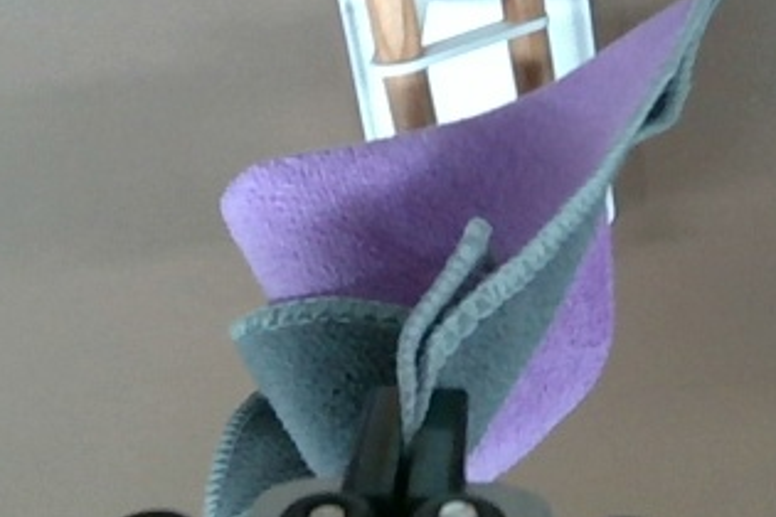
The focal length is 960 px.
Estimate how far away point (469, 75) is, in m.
0.366
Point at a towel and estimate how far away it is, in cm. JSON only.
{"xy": [365, 281], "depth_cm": 21.7}
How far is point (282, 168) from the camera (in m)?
0.222
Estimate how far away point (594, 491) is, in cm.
48.7
